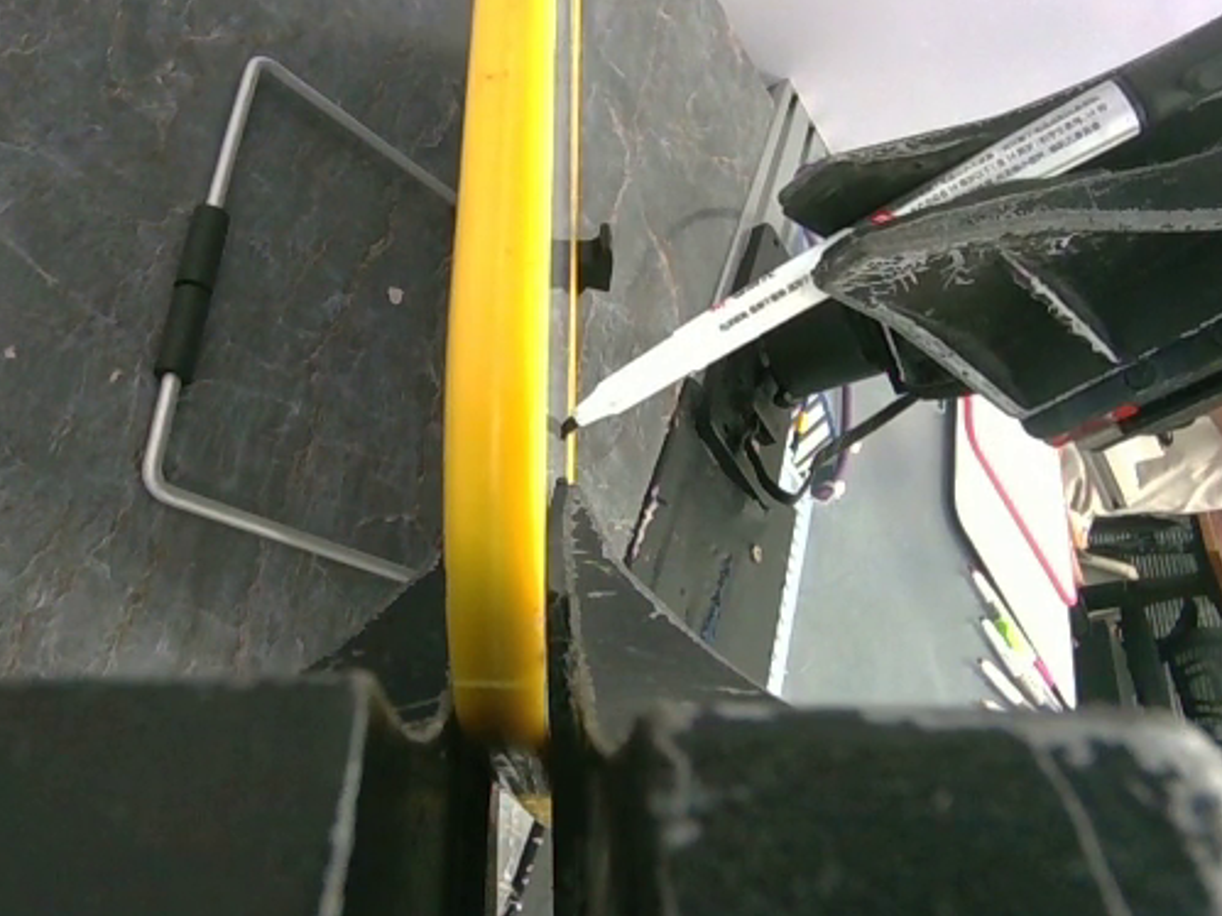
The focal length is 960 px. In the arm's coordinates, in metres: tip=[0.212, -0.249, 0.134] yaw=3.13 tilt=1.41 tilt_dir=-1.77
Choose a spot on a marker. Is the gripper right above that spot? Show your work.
Marker: pixel (1088, 126)
Where the gripper would land: (119, 634)
Offset right in the picture ≈ 0.068 m
Offset up in the picture ≈ 0.073 m
Picture right, in the arm's axes = (cos(yaw), sin(yaw)) = (cos(3.13), sin(3.13)) = (-1.000, 0.012)
Picture up, in the arm's axes = (-sin(yaw), cos(yaw)) = (-0.012, -1.000)
Move = offset right · picture right + offset up · picture up = 0.068 · (-1.000, 0.012) + 0.073 · (-0.012, -1.000) = (-0.069, -0.072) m
Goal = tip + move = (0.212, -0.249) + (-0.069, -0.072) = (0.143, -0.321) m
Distance to move = √((-0.069)² + (-0.072)²) = 0.100 m
Lined up (within 0.02 m)? 0.100 ≥ 0.02, so no
